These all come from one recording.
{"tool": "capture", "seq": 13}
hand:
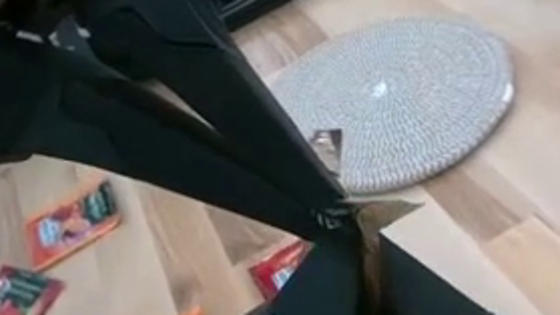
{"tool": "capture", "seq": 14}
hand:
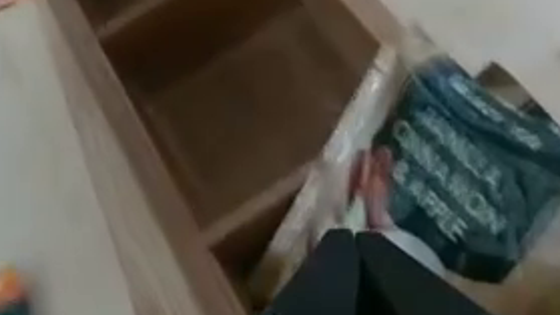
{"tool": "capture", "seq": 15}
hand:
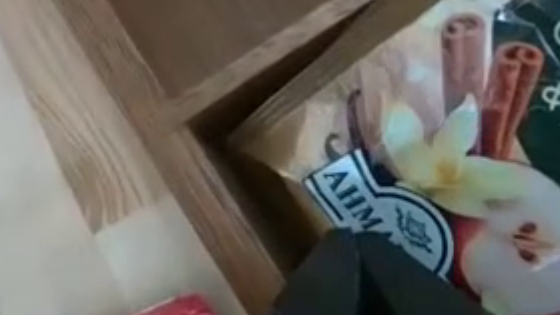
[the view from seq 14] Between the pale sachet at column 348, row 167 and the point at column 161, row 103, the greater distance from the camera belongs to the point at column 161, row 103.
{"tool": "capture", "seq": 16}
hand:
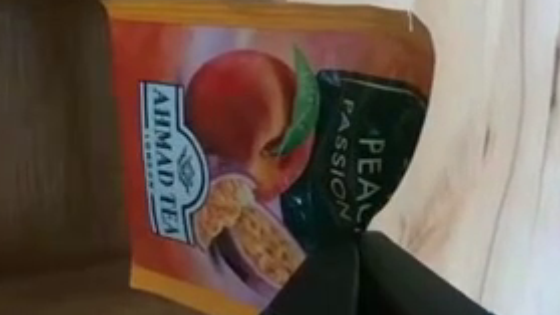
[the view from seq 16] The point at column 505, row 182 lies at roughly 0.27 m from the camera.
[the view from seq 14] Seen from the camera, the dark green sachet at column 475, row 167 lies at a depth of 0.12 m.
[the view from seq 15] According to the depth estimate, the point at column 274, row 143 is 0.11 m from the camera.
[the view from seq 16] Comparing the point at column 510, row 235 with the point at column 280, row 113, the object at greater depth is the point at column 510, row 235.
